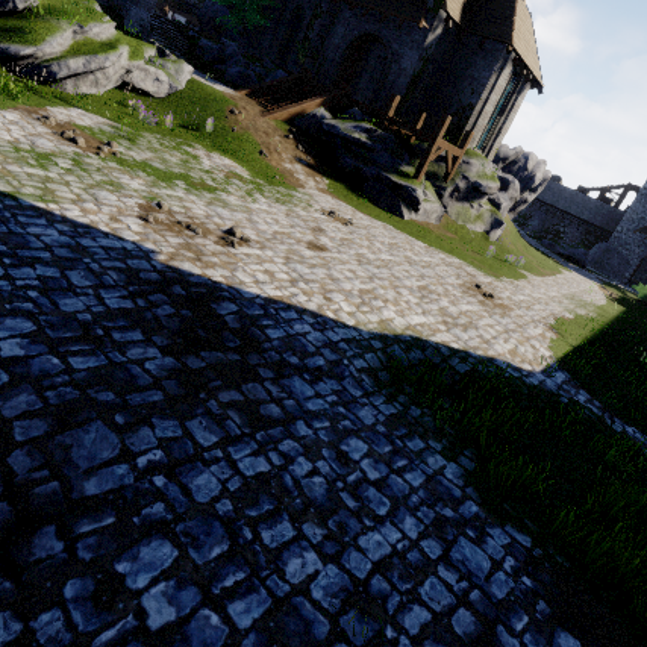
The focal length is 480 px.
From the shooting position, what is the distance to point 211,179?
1359cm

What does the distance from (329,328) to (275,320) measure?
1081mm

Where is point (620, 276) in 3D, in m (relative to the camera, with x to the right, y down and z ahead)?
(31.30, -5.08, 49.36)

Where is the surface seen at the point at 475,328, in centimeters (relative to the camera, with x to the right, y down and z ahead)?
(367, 6, 1160)

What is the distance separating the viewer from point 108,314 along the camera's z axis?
5920mm

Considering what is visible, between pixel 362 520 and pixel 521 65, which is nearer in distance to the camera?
pixel 362 520

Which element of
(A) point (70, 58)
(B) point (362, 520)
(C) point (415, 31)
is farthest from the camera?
(C) point (415, 31)

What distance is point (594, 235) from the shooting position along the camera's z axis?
53.5m

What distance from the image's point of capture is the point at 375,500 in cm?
542

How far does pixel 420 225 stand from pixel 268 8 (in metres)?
23.5

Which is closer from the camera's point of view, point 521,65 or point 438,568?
point 438,568

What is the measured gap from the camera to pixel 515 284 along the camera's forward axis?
19135mm

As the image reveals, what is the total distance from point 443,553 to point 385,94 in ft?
83.0

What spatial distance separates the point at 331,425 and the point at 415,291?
259 inches

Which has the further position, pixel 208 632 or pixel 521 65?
pixel 521 65

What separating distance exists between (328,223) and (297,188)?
12.7 feet

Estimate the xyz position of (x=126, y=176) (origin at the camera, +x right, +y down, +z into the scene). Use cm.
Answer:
(-431, -327, 1059)

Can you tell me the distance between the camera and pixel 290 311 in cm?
802

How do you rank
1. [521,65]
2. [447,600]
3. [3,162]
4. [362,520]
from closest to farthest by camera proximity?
[447,600] < [362,520] < [3,162] < [521,65]

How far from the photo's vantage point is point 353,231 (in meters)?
15.3

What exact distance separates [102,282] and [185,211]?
4199 mm

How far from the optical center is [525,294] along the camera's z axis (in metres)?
17.8

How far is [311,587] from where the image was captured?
13.9 feet
